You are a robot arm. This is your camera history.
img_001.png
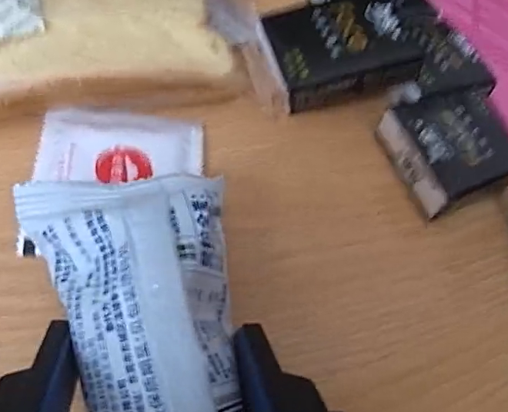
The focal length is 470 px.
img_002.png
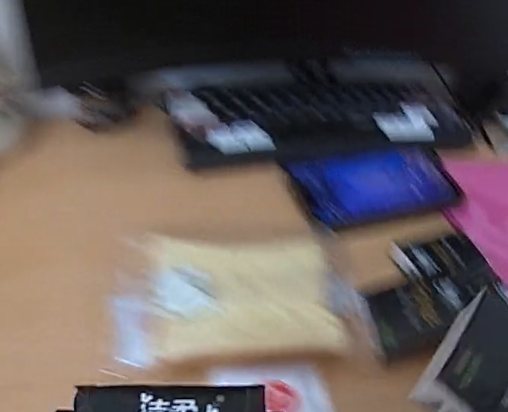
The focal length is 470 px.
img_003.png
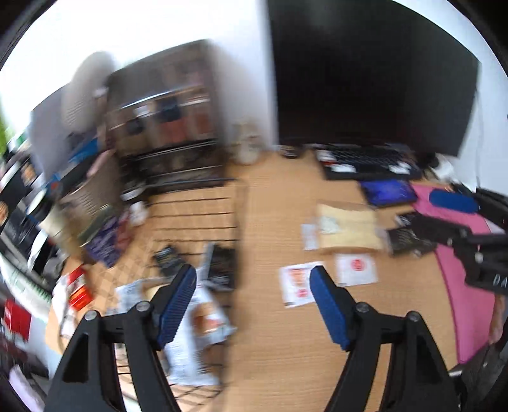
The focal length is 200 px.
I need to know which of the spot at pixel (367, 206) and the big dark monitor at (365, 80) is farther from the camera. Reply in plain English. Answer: Out of the spot at pixel (367, 206) and the big dark monitor at (365, 80), the one further from the camera is the spot at pixel (367, 206).
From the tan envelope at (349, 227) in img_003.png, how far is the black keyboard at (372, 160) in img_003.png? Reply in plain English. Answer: The tan envelope at (349, 227) in img_003.png and the black keyboard at (372, 160) in img_003.png sit about 24.3 cm from each other.
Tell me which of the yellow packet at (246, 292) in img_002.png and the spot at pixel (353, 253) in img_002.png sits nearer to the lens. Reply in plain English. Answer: Comparing the yellow packet at (246, 292) in img_002.png with the spot at pixel (353, 253) in img_002.png, the nearer to the camera is the yellow packet at (246, 292) in img_002.png.
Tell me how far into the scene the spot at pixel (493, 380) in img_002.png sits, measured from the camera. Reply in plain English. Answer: The spot at pixel (493, 380) in img_002.png has a depth from the camera of 12.9 cm.
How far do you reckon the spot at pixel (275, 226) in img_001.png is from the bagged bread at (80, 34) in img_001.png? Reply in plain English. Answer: Going straight from the spot at pixel (275, 226) in img_001.png to the bagged bread at (80, 34) in img_001.png covers 10.6 cm.
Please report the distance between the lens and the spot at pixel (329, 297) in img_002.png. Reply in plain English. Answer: Judging by eye, the spot at pixel (329, 297) in img_002.png is 27.7 cm from the camera.
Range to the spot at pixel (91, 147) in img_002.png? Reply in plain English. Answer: Looking through the camera, the spot at pixel (91, 147) in img_002.png is about 42.1 cm away.
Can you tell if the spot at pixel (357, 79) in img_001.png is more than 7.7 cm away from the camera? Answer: Yes.
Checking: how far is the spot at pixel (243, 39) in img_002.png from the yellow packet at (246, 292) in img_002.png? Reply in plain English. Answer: Between the spot at pixel (243, 39) in img_002.png and the yellow packet at (246, 292) in img_002.png, the distance is 17.9 cm.
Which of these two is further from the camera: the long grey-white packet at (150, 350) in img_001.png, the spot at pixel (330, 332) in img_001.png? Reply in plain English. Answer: Checking the long grey-white packet at (150, 350) in img_001.png against the spot at pixel (330, 332) in img_001.png, the farther from the camera turns out to be the spot at pixel (330, 332) in img_001.png.
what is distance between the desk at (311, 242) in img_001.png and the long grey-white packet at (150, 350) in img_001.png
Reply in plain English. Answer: A string stretched from the desk at (311, 242) in img_001.png to the long grey-white packet at (150, 350) in img_001.png would measure 8.7 cm.
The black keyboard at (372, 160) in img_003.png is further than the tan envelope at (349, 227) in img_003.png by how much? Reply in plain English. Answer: The depth of the black keyboard at (372, 160) in img_003.png exceeds that of the tan envelope at (349, 227) in img_003.png by 11.9 cm.
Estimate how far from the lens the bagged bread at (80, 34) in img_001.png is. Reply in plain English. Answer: Along the camera's viewing axis, the bagged bread at (80, 34) in img_001.png is 16.9 cm out.
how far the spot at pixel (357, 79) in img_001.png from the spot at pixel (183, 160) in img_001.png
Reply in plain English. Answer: In the real scene, the spot at pixel (357, 79) in img_001.png and the spot at pixel (183, 160) in img_001.png are separated by 8.0 cm, point to point.
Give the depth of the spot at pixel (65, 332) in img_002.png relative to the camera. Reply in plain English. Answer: Looking through the camera, the spot at pixel (65, 332) in img_002.png is about 26.3 cm away.
